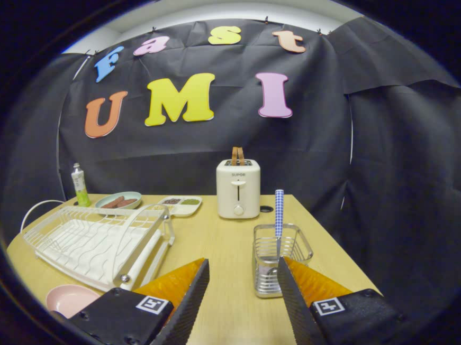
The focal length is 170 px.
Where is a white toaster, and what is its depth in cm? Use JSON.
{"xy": [238, 177], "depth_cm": 43.6}
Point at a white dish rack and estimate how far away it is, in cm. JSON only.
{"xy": [111, 251], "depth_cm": 25.9}
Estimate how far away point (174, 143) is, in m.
0.704
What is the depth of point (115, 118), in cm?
59.3
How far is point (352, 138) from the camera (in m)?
0.745
